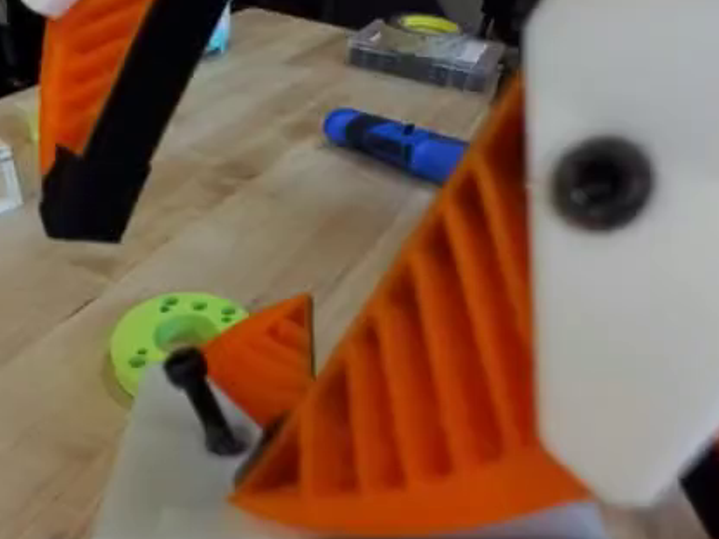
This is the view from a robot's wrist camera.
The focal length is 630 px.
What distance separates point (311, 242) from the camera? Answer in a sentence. The range from the camera to point (311, 242) is 50.6 centimetres.
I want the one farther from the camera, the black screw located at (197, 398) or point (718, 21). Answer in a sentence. Between the black screw located at (197, 398) and point (718, 21), the object deeper in the scene is the black screw located at (197, 398).
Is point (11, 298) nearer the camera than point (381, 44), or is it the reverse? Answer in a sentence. Of point (11, 298) and point (381, 44), the lower depth value goes to point (11, 298).
